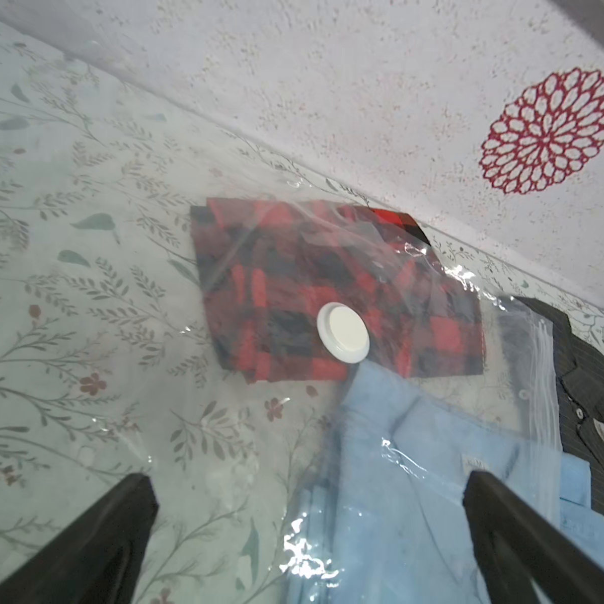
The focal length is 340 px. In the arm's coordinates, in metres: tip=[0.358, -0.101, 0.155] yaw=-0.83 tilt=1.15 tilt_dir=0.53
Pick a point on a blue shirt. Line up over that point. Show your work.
Blue shirt: pixel (408, 496)
Spot straight below the gripper: (214, 528)
Offset right in the image ≈ 0.147 m
Offset up in the image ≈ 0.023 m
Image right, in the arm's axes = (cos(yaw), sin(yaw)) = (cos(-0.83), sin(-0.83)) = (0.675, -0.738)
Image up, in the arm's axes = (-sin(yaw), cos(yaw)) = (0.738, 0.675)
Move = offset right · image right + offset up · image up = 0.147 · (0.675, -0.738) + 0.023 · (0.738, 0.675) = (0.116, -0.093) m
Target = tip + move = (0.358, -0.101) + (0.116, -0.093) = (0.474, -0.194) m
Distance to move = √(0.116² + (-0.093)²) = 0.149 m
Lined up before moving (within 0.02 m)? 0.149 ≥ 0.02, so no
